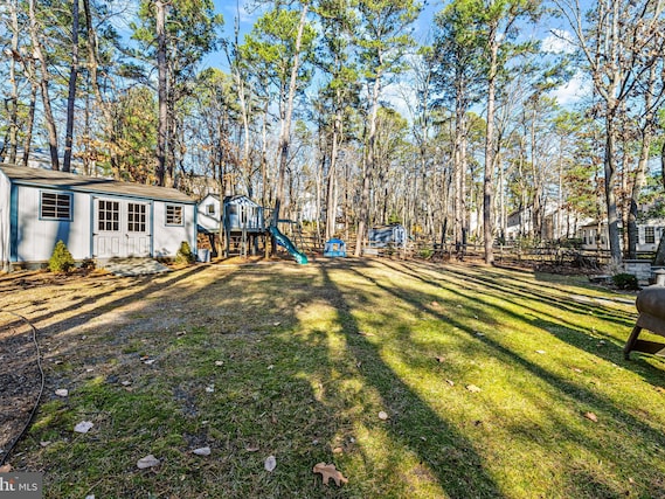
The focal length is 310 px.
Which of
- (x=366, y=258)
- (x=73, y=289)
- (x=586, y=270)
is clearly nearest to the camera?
(x=73, y=289)

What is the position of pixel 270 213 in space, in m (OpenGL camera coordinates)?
(-4.11, 2.40, -20.48)

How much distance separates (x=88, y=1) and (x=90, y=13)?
1.81 ft

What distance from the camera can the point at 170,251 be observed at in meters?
13.9

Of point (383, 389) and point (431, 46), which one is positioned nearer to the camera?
point (383, 389)

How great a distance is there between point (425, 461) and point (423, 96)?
91.0 ft

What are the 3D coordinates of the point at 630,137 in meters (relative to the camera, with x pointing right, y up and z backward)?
(11.08, 4.17, -11.31)

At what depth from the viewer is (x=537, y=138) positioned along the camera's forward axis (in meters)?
31.2

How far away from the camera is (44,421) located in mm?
2529

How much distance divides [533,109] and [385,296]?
29.7 m

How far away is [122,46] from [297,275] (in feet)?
63.4

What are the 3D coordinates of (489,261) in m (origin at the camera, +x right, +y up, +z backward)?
(8.60, -0.64, -16.78)

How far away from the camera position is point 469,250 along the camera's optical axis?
2849 centimetres

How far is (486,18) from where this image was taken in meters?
15.3

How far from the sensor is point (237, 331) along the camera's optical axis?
4878 millimetres

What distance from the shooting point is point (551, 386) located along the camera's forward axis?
3.29 m

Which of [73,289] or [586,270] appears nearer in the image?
[73,289]

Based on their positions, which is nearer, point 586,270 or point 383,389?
point 383,389

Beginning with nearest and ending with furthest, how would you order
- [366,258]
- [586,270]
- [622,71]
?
[622,71]
[586,270]
[366,258]

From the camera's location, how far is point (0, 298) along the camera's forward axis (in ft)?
22.2

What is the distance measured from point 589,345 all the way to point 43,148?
32.6 m

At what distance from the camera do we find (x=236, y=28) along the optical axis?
66.5ft

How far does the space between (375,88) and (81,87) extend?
18.9m
